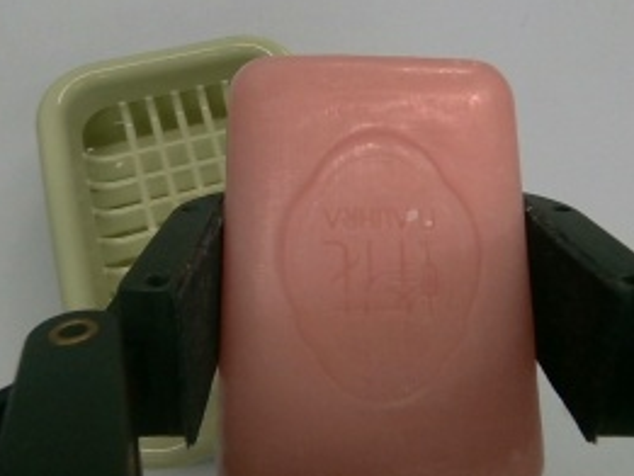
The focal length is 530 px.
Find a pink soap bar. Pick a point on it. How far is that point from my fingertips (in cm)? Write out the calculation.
Where the fingertips would meet: pixel (358, 236), depth ≈ 11.4 cm
Pink soap bar: pixel (380, 392), depth ≈ 7.6 cm
Forward = object depth − fingertip depth = 7.6 − 11.4 = -3.8 cm
Right of the fingertips ≈ 0.0 cm
Down from the fingertips ≈ 2.0 cm
Total distance = √(forward² + right² + down²) = √((-3.8)² + 0.0² + 2.0²) = 4.3 cm
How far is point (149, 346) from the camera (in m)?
0.068
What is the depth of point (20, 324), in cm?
16.5
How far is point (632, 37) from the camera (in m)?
0.240
